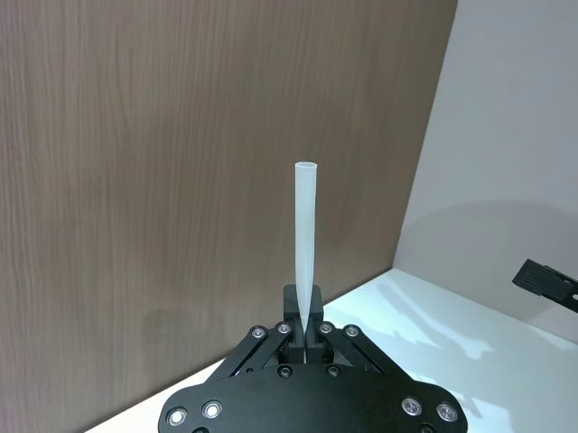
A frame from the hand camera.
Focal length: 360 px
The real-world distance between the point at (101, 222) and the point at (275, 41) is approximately 25.8 centimetres.
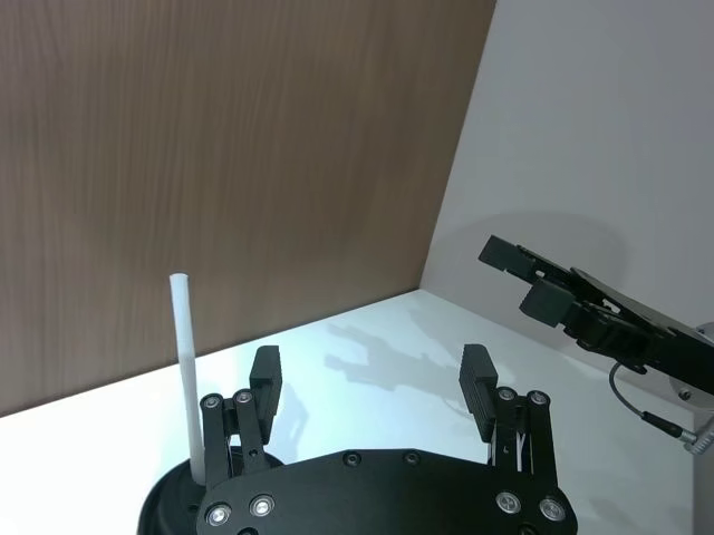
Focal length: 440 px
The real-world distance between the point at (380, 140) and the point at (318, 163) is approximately 13.0 centimetres.
